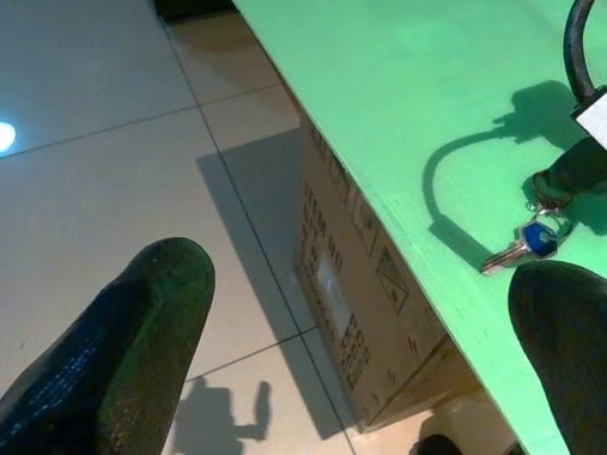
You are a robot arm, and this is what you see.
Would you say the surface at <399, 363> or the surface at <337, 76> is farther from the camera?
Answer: Between the surface at <337, 76> and the surface at <399, 363>, the one that lies farther from the camera is the surface at <399, 363>.
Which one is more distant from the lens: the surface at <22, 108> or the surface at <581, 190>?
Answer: Comparing how far the surface at <22, 108> and the surface at <581, 190> are from the camera, the farther is the surface at <22, 108>.
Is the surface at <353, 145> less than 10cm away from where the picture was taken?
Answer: no
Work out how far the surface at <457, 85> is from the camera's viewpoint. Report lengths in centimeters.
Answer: In camera coordinates, the surface at <457, 85> has a depth of 31.3cm.
